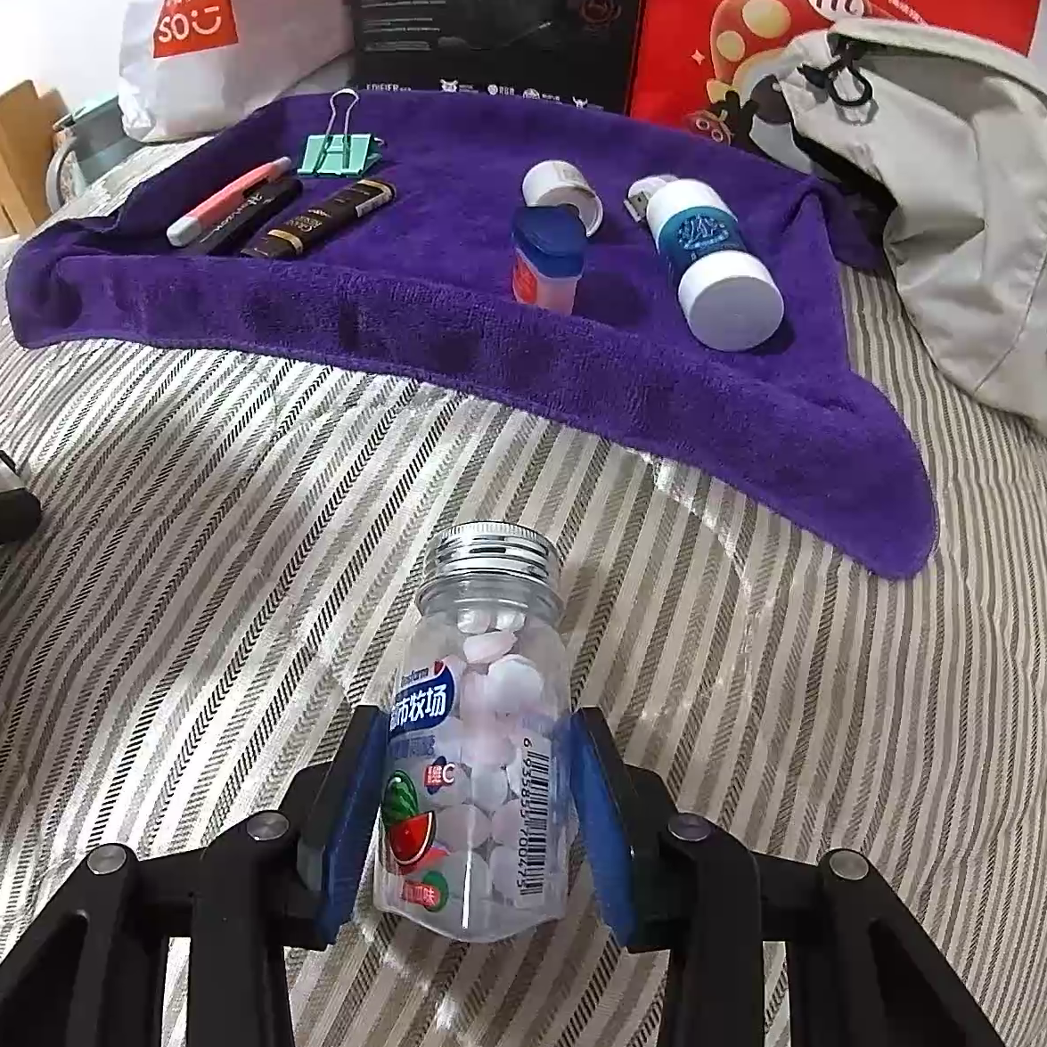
Check whether the width of the bottle at (474, 787) is under 1 centimetre.
(1) No (2) Yes
1
Compare the bottle at (474, 787) with the fuzzy purple towel at (410, 292): which one is closer to the camera?
(1) the bottle (2) the fuzzy purple towel
1
How far apart, point to point, are the bottle at (474, 787) and the fuzzy purple towel at (410, 292)?
(1) 53.5 centimetres (2) 33.0 centimetres (3) 20.3 centimetres (4) 12.5 centimetres
4
